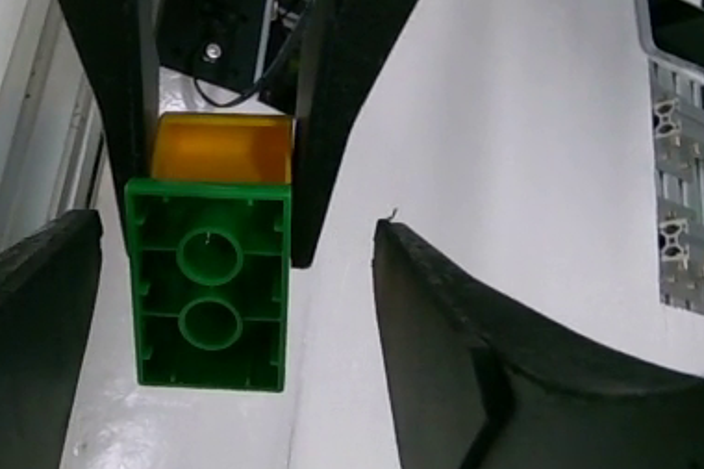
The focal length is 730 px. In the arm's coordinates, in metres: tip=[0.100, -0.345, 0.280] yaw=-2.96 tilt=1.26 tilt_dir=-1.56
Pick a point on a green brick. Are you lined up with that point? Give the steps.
Green brick: pixel (210, 245)
Going straight down, the gripper lands at: (231, 232)
Offset right in the image: about -0.003 m
Offset up in the image: about -0.002 m
Image right, in the arm's axes = (cos(yaw), sin(yaw)) = (cos(-2.96), sin(-2.96)) = (-0.984, -0.181)
Image up, in the arm's axes = (-sin(yaw), cos(yaw)) = (0.181, -0.984)
Move = offset right * image right + offset up * image up = -0.003 * (-0.984, -0.181) + (-0.002) * (0.181, -0.984) = (0.003, 0.003) m
Target = tip + move = (0.100, -0.345) + (0.003, 0.003) = (0.103, -0.342) m
Distance to move = sqrt(0.003^2 + 0.003^2) = 0.004 m
Lined up (within 0.02 m)? 0.004 < 0.02, so yes
